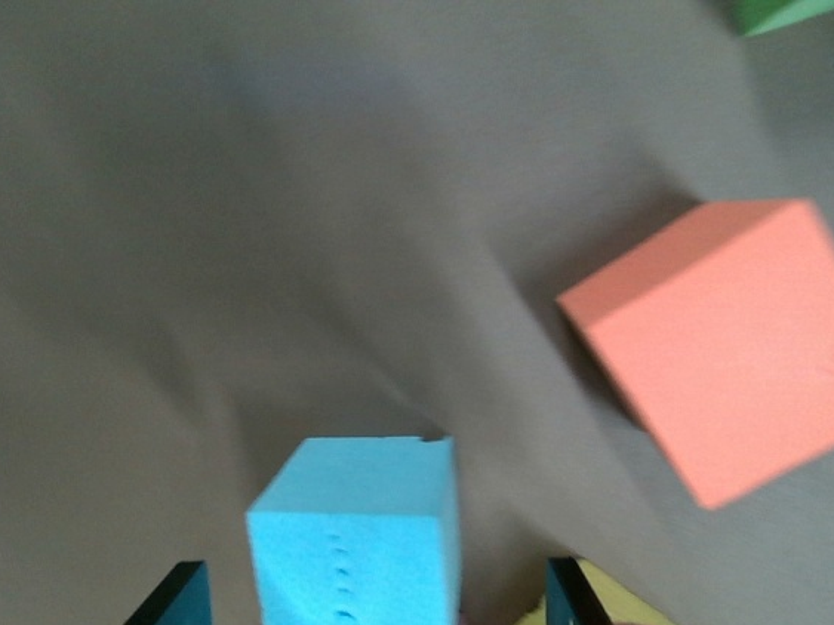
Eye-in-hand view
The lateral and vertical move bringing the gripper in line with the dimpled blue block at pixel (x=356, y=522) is six millimetres left and thirteen millimetres up.
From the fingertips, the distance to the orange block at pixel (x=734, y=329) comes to one hundred fourteen millimetres.
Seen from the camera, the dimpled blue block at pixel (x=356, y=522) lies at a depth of one hundred sixty-three millimetres.
